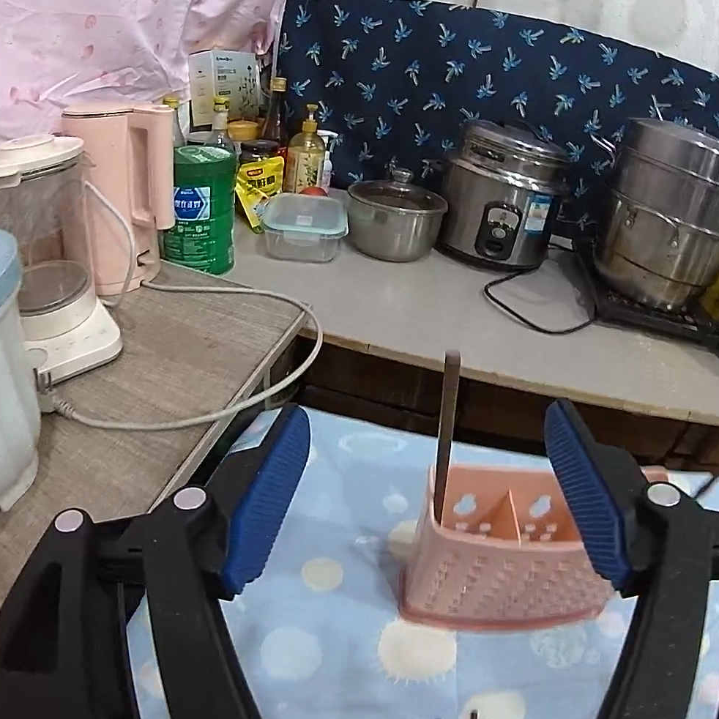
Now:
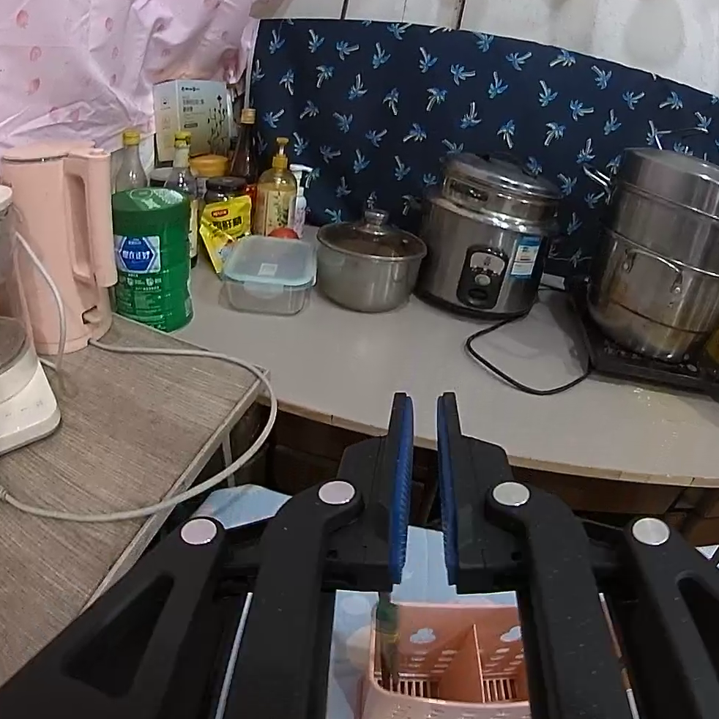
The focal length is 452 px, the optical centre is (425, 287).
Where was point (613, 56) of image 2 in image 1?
[619, 35]
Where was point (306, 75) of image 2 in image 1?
[332, 47]
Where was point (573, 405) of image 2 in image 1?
[581, 345]
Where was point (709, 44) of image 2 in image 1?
[710, 25]
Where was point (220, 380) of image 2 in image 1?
[269, 313]
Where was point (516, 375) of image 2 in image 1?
[530, 316]
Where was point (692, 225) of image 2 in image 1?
[689, 187]
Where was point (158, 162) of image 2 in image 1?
[193, 127]
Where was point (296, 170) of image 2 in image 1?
[323, 134]
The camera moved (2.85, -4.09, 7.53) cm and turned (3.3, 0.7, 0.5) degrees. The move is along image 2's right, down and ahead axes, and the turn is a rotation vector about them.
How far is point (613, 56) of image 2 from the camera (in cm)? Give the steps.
Match in image 1: (619, 35)
Lens distortion: too large to triangulate
Depth: about 92.3 cm
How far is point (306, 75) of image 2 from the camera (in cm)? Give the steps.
Match in image 1: (332, 47)
Lens distortion: too large to triangulate
Depth: about 94.6 cm
